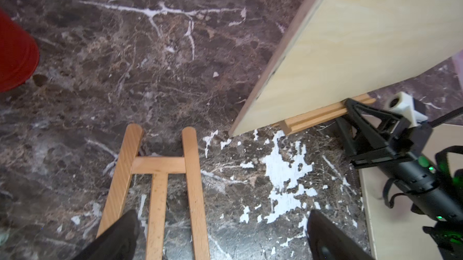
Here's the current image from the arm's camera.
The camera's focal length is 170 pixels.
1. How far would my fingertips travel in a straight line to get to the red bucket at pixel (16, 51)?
about 28.8 centimeters
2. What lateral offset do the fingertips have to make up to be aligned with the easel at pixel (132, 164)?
10.7 centimeters left
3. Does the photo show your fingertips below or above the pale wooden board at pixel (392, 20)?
below
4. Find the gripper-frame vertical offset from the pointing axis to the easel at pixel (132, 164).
5.0 centimeters down
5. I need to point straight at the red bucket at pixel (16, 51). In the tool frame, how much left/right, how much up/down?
23.7 centimeters left and 6.4 centimeters up
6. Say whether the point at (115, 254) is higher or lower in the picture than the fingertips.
lower
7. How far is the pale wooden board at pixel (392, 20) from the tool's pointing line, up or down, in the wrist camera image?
9.2 centimeters up
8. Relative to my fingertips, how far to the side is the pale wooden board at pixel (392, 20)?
15.0 centimeters right
